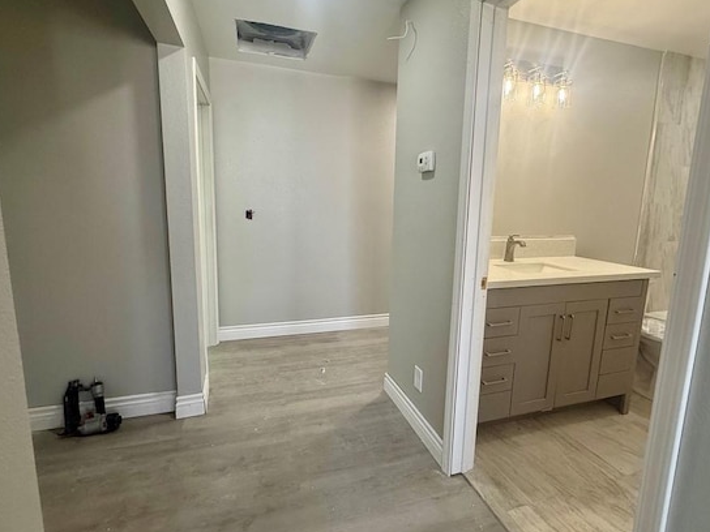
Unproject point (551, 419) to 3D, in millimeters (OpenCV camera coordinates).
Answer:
(1170, 910, 2193)

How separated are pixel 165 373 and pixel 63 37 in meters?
1.79

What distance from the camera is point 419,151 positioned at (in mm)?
1902

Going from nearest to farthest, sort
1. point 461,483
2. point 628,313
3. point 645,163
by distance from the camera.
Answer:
point 461,483 → point 628,313 → point 645,163

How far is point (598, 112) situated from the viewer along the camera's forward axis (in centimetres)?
249

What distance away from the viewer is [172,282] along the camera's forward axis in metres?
2.00

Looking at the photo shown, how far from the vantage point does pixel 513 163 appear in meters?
2.40

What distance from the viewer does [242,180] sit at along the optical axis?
3.03m

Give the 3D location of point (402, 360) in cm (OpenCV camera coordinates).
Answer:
(29, 57, 222)

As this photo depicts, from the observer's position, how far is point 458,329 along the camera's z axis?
1603 mm

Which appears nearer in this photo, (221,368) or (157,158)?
(157,158)

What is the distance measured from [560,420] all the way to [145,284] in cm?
251

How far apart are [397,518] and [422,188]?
4.87 ft

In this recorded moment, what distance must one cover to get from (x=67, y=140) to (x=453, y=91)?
1871 mm

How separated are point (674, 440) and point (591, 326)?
4.71 feet

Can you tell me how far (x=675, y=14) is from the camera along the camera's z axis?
204cm

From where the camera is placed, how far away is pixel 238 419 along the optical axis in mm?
2131

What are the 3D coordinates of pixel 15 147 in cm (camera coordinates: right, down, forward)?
(-162, -57, 175)

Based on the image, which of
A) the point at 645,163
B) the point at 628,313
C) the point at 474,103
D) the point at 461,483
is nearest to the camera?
the point at 474,103

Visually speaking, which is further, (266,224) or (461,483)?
(266,224)

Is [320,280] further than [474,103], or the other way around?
[320,280]

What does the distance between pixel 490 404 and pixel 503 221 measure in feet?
3.89

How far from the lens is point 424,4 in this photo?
1.77m
